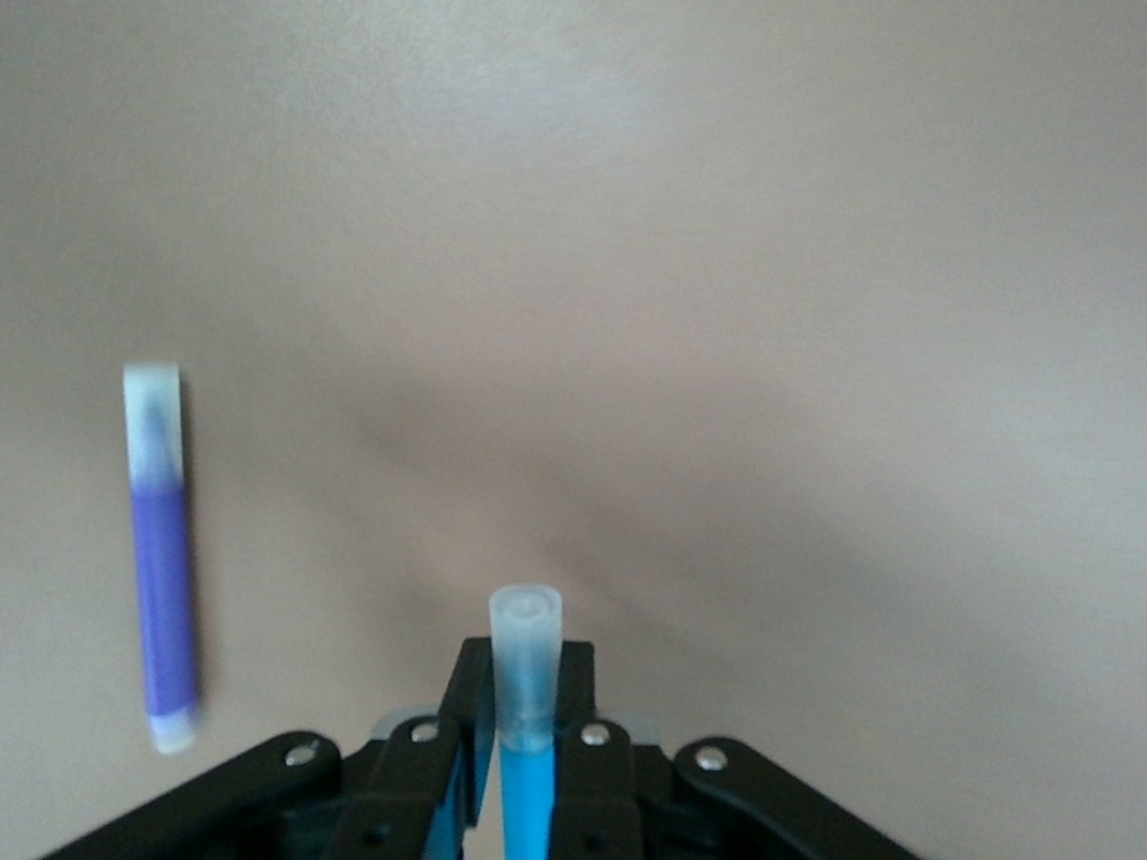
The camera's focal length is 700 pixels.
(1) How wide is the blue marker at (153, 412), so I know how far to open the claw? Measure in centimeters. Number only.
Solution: 1.6
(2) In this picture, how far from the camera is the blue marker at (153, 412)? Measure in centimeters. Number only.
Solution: 21.4
